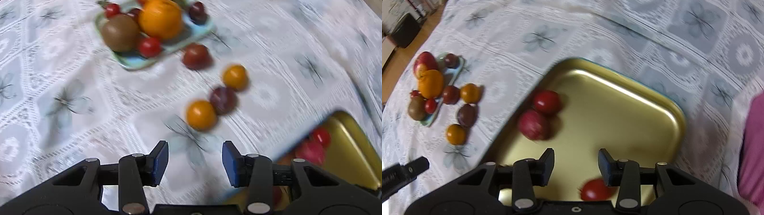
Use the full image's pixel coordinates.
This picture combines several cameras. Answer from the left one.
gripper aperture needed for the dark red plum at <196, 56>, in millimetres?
around 44 mm
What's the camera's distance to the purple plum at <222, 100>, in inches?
around 10.7 in
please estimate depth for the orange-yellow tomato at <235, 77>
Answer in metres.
around 0.290 m
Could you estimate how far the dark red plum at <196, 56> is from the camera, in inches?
around 11.9 in
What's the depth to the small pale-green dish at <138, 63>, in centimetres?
around 30.7 cm
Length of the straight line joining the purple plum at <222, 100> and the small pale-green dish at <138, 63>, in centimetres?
around 13.7 cm
